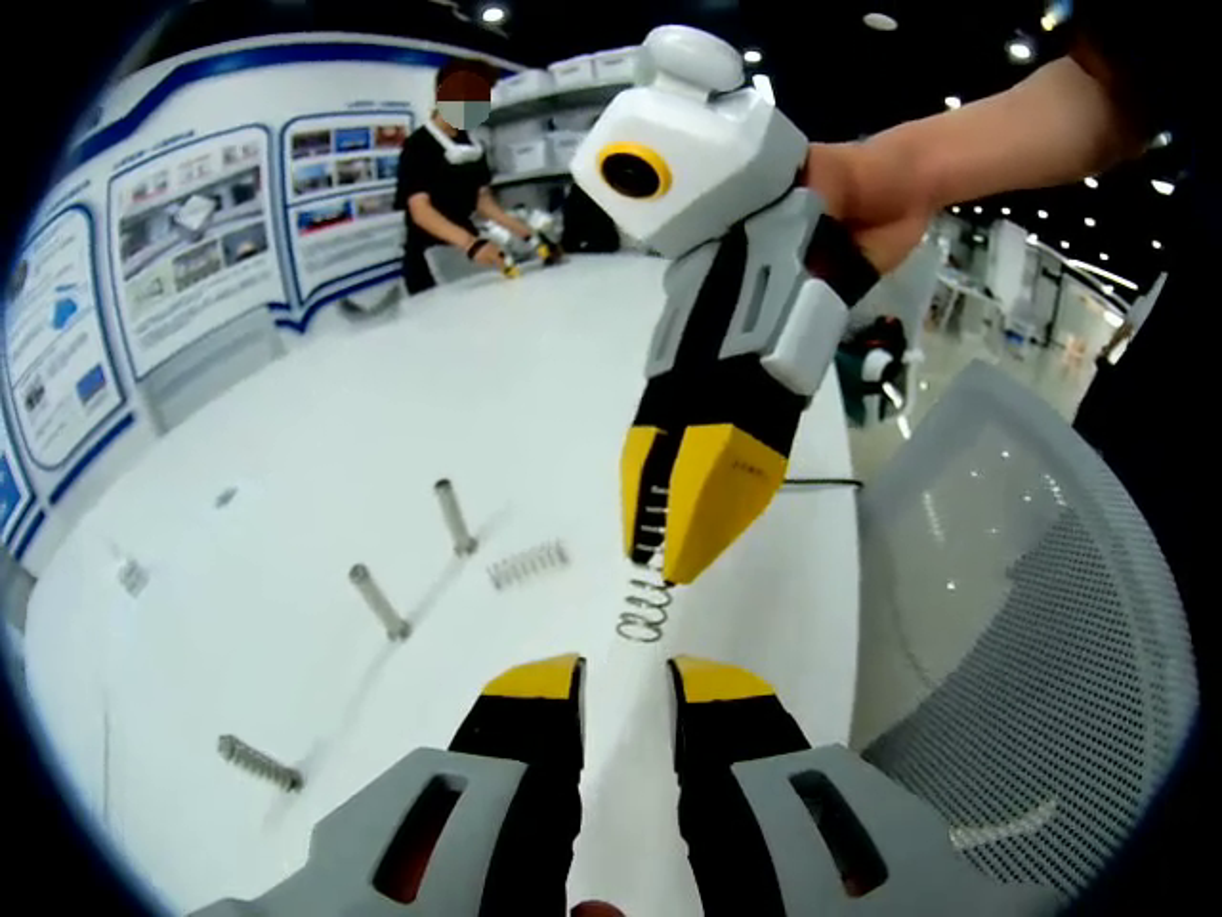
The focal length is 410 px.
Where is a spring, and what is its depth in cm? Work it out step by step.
Location: (541, 558)
Opposite edges: (490, 579), (563, 550)
Apparent span = sqrt((563 - 490)**2 + (579 - 550)**2) = 79 px
Real span ~ 5.0 cm
Depth = focal length * real span / apparent span = 410 * 5.0 / 79 = 25.9 cm
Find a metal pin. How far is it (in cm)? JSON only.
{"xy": [396, 629], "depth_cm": 19.8}
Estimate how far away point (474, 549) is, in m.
0.265
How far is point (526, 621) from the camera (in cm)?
21.9
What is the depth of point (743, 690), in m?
0.079
